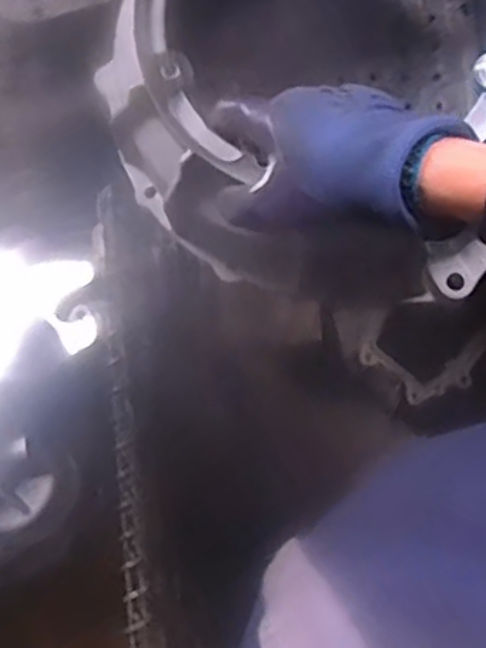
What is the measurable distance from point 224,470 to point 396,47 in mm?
661

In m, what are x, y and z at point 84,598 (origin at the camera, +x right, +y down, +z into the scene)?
(-0.191, 0.332, 1.050)

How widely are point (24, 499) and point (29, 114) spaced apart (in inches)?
24.76

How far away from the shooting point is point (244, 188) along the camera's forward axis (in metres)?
0.465

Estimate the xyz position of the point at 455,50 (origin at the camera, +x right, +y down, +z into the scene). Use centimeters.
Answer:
(16.3, -20.9, 59.8)

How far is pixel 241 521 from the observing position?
1.111 meters

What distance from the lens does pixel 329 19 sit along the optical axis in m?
0.612

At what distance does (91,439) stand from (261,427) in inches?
14.42

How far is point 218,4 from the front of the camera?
60.6 cm

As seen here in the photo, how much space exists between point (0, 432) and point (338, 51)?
42.6 centimetres

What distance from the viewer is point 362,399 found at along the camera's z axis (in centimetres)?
128.5

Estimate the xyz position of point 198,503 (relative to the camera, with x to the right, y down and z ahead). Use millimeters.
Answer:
(-55, 227, 1082)

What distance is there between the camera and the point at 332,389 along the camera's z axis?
1286mm

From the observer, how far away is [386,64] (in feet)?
1.987

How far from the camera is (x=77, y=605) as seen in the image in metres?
1.049

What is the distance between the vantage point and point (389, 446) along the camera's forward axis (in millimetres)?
1294

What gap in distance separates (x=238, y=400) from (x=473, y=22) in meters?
0.660
